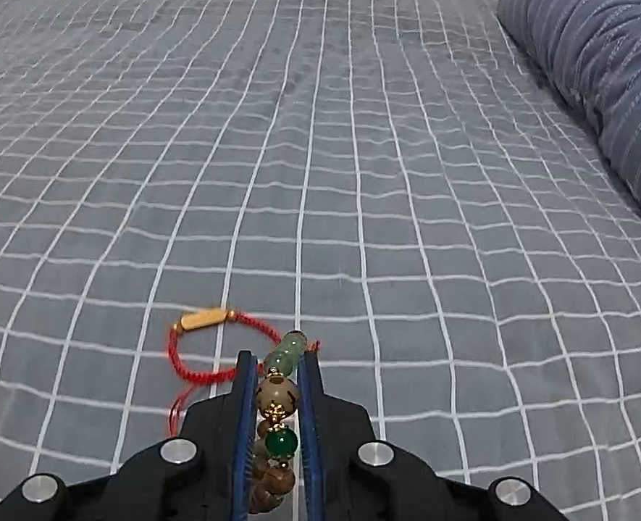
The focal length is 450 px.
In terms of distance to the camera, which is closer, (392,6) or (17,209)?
(17,209)

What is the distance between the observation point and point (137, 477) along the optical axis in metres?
0.06

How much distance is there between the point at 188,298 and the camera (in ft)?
0.96

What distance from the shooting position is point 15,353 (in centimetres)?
24.0

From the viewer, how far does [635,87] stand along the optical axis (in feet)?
1.42

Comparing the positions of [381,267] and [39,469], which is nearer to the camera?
[39,469]

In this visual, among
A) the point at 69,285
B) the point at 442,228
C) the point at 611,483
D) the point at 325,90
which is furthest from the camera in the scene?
the point at 325,90

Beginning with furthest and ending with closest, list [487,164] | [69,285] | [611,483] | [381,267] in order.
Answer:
[487,164] > [381,267] > [69,285] > [611,483]

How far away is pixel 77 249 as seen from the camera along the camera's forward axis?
31.4 cm

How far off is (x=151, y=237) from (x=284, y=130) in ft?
0.72

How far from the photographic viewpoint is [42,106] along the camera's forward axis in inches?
19.67

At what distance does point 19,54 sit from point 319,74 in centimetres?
58.6

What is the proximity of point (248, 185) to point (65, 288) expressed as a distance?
0.614 feet

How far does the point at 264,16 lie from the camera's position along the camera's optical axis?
0.78m

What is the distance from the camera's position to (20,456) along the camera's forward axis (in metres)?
0.20

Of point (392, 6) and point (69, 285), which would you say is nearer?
point (69, 285)

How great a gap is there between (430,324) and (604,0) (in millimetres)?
630

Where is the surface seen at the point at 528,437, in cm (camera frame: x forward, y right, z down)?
(24.6, 13.4, 11.1)

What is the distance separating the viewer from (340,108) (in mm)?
550

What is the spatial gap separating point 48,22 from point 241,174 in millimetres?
769

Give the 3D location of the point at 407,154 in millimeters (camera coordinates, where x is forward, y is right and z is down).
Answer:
(478, 97, -116)

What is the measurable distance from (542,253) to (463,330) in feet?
0.43

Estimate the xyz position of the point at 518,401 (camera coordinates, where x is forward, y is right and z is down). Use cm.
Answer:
(26.5, 13.3, 9.3)
